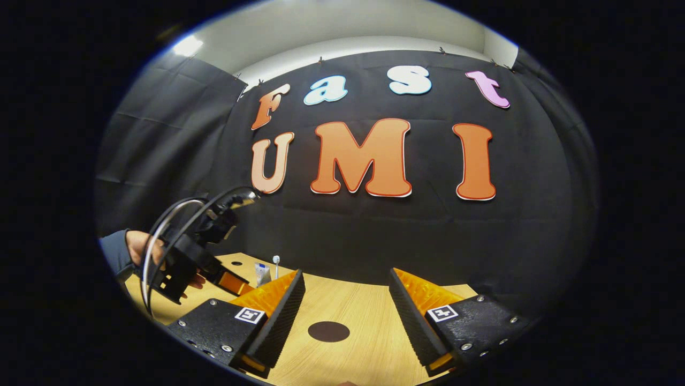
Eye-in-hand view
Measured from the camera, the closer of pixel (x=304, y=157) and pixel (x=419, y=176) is pixel (x=419, y=176).
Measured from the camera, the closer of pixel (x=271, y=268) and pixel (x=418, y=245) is pixel (x=418, y=245).
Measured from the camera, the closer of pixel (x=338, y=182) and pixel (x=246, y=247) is pixel (x=338, y=182).
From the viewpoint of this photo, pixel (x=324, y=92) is 694 mm away.
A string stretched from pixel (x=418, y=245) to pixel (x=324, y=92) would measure 868 mm.
